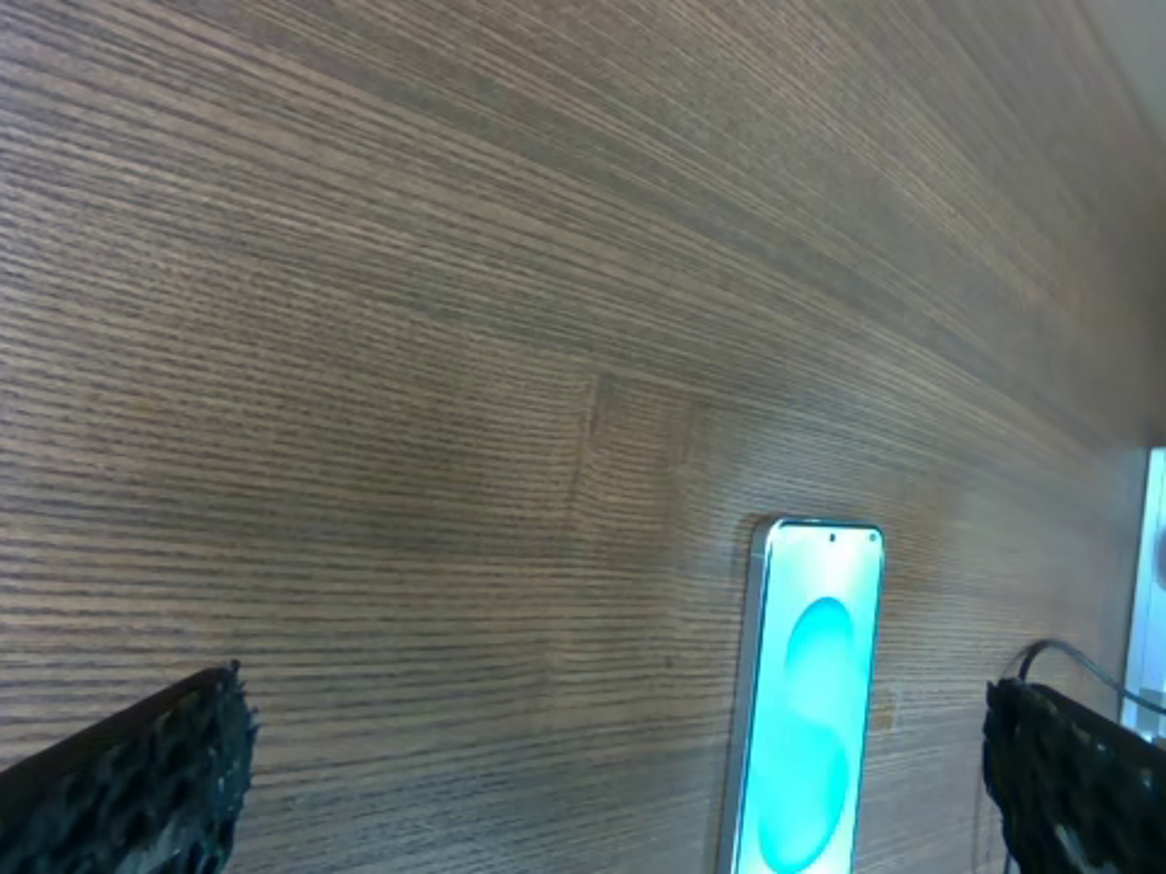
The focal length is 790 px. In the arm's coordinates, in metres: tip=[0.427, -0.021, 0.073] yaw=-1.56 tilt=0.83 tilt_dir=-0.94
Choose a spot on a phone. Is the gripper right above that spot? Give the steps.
Phone: pixel (812, 705)
Going straight down, the gripper lands at: (339, 596)
Offset right in the image: about 0.160 m
Offset up in the image: about -0.058 m
Image right, in the arm's axes = (cos(yaw), sin(yaw)) = (cos(-1.56), sin(-1.56)) = (0.011, -1.000)
Image up, in the arm's axes = (-sin(yaw), cos(yaw)) = (1.000, 0.011)
Move = offset right * image right + offset up * image up = 0.160 * (0.011, -1.000) + (-0.058) * (1.000, 0.011) = (-0.056, -0.161) m
Goal = tip + move = (0.427, -0.021) + (-0.056, -0.161) = (0.371, -0.182) m
Length of the move = sqrt((-0.056)^2 + (-0.161)^2) = 0.170 m
Lined up (within 0.02 m)? 0.170 >= 0.02, so no
